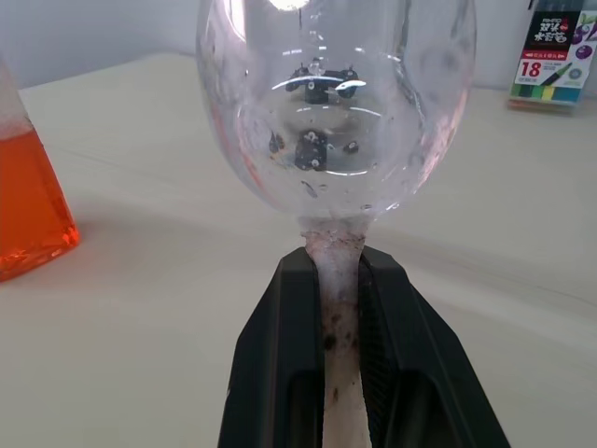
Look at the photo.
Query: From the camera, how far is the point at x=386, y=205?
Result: 9.2 cm
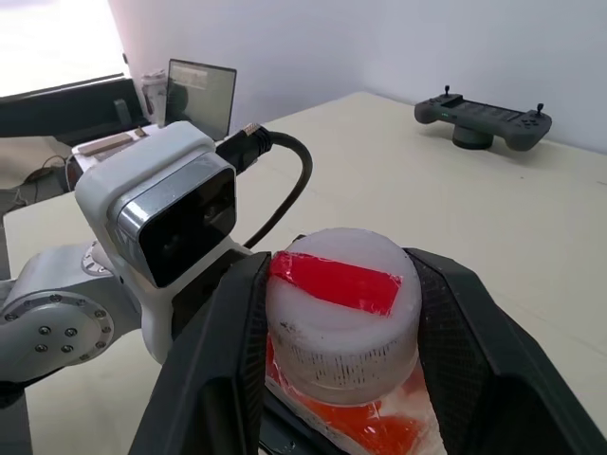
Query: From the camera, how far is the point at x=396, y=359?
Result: 8.4 cm
